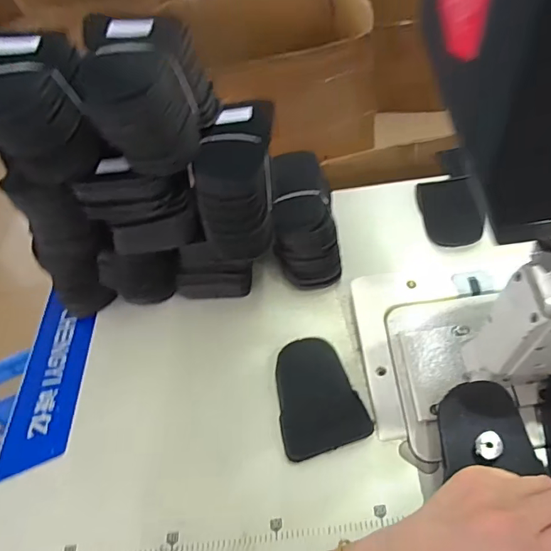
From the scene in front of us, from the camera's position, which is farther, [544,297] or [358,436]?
[358,436]

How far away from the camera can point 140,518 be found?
0.45m

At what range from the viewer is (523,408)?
43.2 cm

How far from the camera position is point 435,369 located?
46.4 centimetres

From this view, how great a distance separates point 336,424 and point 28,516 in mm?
315

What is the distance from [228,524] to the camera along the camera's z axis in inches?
16.68

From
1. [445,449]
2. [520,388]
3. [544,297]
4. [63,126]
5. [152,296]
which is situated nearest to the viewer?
[544,297]

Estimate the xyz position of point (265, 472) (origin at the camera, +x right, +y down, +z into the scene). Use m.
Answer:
(-0.009, 0.199, 0.448)

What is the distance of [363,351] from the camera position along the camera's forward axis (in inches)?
20.06

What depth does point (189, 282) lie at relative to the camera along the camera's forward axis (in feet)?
2.00

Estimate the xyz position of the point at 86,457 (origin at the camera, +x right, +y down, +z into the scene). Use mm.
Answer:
(-200, 196, 500)

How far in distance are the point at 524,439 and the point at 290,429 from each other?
0.23 meters

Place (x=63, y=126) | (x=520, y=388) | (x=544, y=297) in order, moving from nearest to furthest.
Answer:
(x=544, y=297) < (x=520, y=388) < (x=63, y=126)

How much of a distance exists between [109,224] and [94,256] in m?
0.06

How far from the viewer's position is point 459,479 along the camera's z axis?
0.28 m

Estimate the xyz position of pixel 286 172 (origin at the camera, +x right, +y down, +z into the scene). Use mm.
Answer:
(16, -126, 589)

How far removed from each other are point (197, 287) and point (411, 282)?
0.901 feet

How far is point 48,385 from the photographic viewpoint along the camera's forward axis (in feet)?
1.86

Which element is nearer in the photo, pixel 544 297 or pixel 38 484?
pixel 544 297

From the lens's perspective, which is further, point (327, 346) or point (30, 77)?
point (327, 346)

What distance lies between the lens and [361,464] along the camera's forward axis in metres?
0.44

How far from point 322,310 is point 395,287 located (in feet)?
0.31

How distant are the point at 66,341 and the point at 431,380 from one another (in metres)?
0.45
